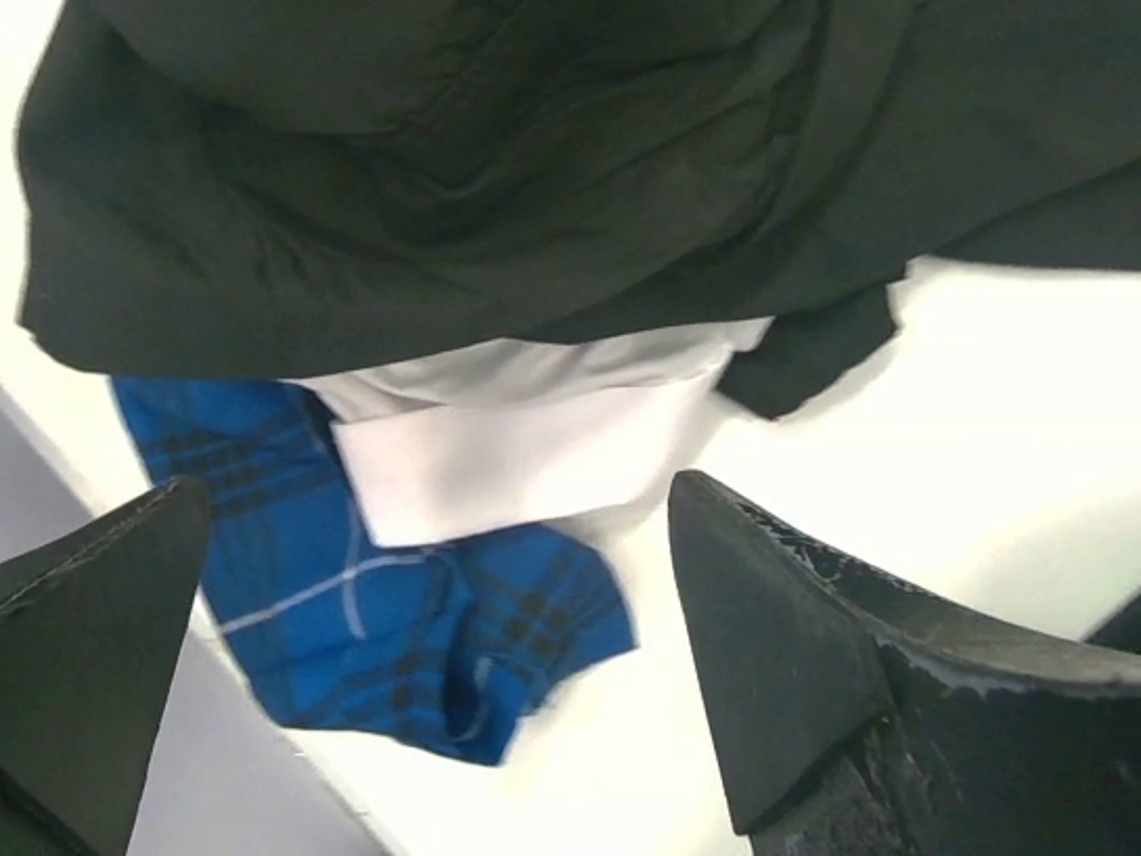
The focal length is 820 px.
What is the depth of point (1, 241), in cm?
36.4
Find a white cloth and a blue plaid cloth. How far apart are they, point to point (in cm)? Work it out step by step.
White cloth: at (493, 436), depth ≈ 26.3 cm
Blue plaid cloth: at (432, 645), depth ≈ 25.4 cm
Difference across the image ≈ 6.7 cm
Depth difference = 26.3 - 25.4 = 0.9 cm
Total distance = √(difference across the image² + depth difference²) = √(6.7² + 0.9²) = 6.8 cm
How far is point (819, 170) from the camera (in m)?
0.24
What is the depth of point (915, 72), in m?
0.23
